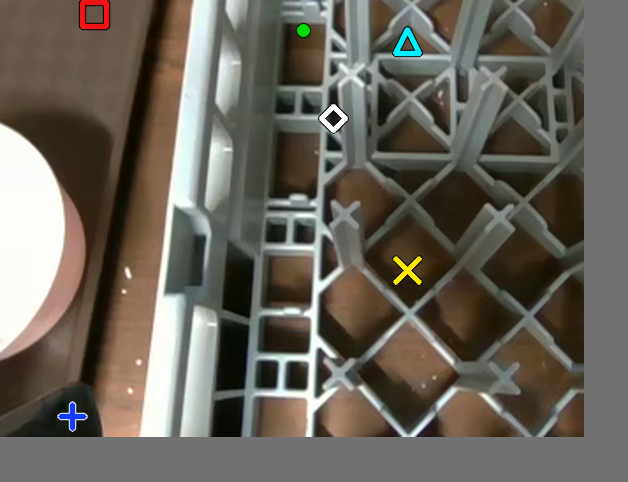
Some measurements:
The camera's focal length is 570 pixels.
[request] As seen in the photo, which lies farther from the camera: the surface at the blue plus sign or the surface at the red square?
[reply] the surface at the red square
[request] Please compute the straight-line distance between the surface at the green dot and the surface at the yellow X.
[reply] about 145mm
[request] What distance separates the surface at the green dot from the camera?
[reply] about 317mm
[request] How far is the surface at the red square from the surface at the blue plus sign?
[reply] about 298mm
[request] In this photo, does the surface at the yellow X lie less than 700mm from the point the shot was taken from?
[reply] yes
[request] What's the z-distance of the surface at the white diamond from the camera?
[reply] about 296mm
